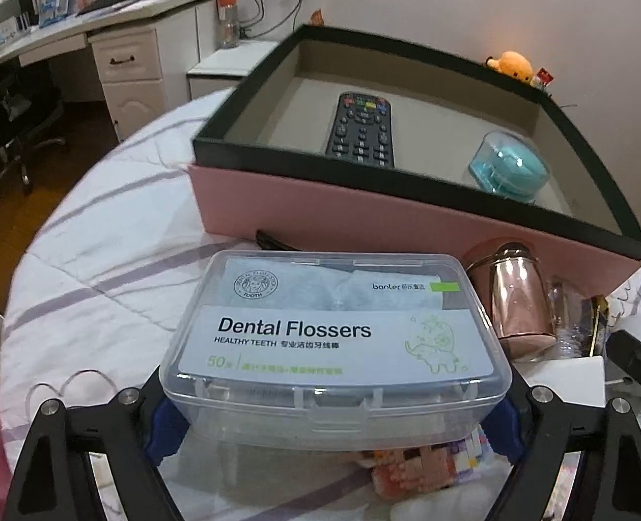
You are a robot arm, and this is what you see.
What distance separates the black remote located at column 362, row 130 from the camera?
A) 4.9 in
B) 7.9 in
B) 7.9 in
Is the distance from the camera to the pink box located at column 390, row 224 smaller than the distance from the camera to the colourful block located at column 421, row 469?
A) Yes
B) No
B) No
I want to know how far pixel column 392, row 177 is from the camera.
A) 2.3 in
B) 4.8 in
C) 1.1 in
B) 4.8 in
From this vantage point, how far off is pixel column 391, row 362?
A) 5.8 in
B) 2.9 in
B) 2.9 in
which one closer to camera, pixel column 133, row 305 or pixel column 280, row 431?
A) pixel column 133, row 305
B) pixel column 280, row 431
B) pixel column 280, row 431
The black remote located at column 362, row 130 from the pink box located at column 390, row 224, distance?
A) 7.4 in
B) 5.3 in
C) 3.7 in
C) 3.7 in
